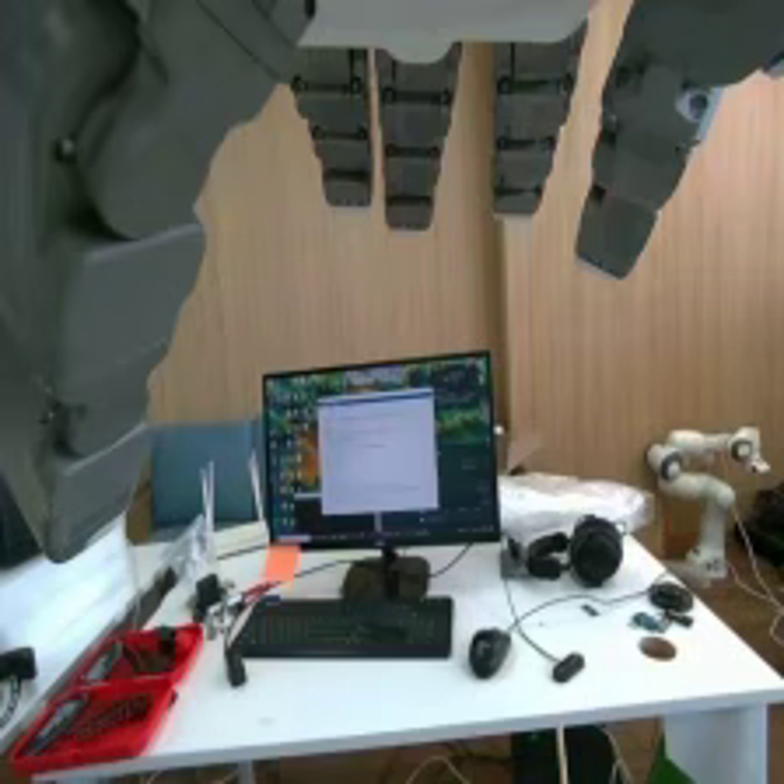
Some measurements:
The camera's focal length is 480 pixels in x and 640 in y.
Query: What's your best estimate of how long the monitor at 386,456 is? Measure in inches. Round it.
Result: I make the monitor at 386,456 about 21 inches.
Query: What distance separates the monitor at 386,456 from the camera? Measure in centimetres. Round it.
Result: Roughly 111 centimetres from the viewpoint.
